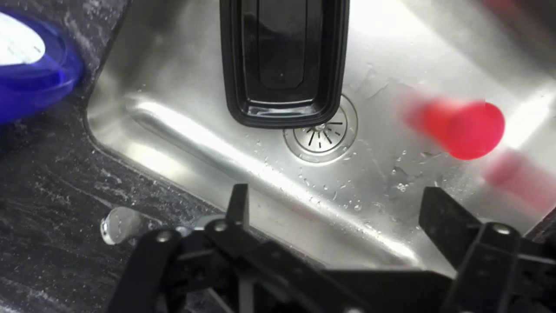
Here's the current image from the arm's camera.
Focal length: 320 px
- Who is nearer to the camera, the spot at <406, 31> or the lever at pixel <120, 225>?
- The lever at pixel <120, 225>.
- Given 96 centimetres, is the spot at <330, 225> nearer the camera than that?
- Yes.
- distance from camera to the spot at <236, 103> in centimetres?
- 41.9 centimetres.
